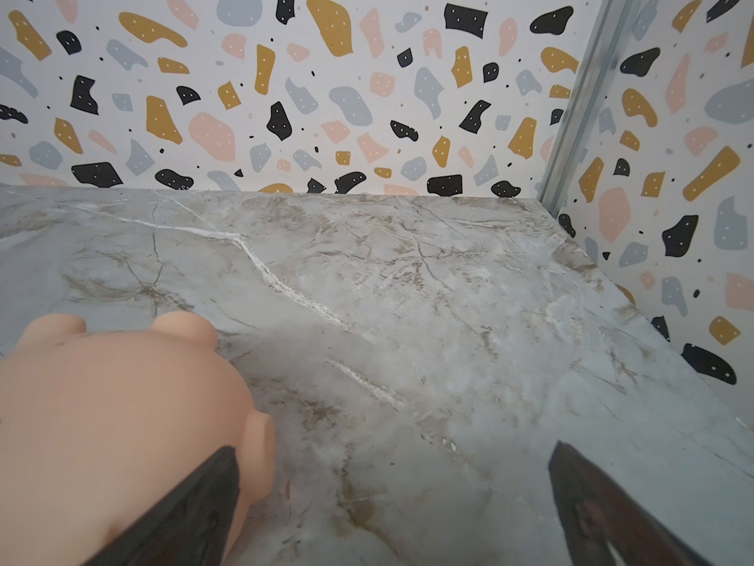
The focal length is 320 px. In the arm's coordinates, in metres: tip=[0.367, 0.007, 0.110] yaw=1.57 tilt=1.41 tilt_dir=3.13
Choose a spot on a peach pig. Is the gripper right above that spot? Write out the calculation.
Peach pig: at (86, 416)
Spot straight below the gripper: below the picture
Error right in the picture: about -0.096 m
Error up in the picture: about 0.007 m
Picture right, in the arm's axes = (cos(yaw), sin(yaw)) = (cos(1.57), sin(1.57)) = (0.001, 1.000)
Picture up, in the arm's axes = (-sin(yaw), cos(yaw)) = (-1.000, 0.001)
Move = error right * picture right + error up * picture up = -0.096 * (0.001, 1.000) + 0.007 * (-1.000, 0.001) = (-0.007, -0.096) m
New position = tip + move = (0.367, 0.007) + (-0.007, -0.096) = (0.360, -0.089) m
Distance to move = sqrt((-0.007)^2 + (-0.096)^2) = 0.096 m
Lined up (within 0.02 m)? 0.096 >= 0.02, so no
